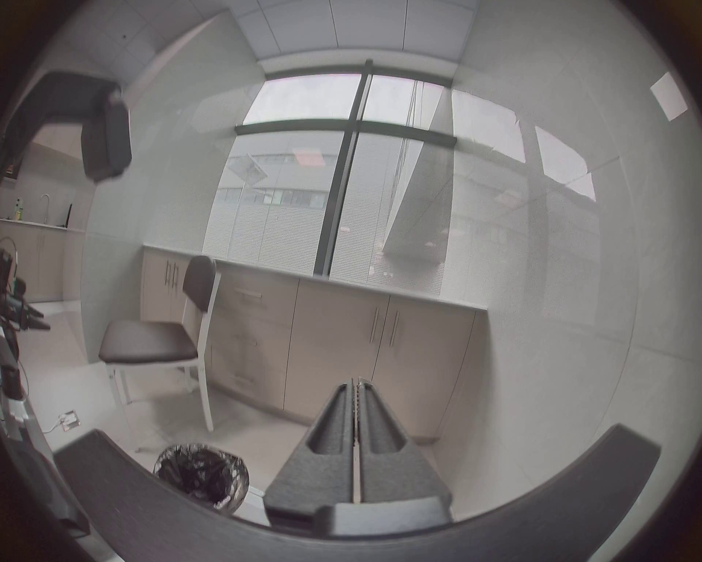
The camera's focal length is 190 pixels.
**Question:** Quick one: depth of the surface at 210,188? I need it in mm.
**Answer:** Approximately 1369mm.

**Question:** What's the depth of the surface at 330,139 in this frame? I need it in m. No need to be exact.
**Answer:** Roughly 1.32m.

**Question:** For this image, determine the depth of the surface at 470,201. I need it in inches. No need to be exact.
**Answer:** Roughly 36in.

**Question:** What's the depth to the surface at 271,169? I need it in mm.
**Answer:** 1383mm from the camera.

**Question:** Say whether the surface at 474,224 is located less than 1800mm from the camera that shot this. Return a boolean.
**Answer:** true

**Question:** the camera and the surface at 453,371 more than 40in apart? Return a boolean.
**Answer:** false

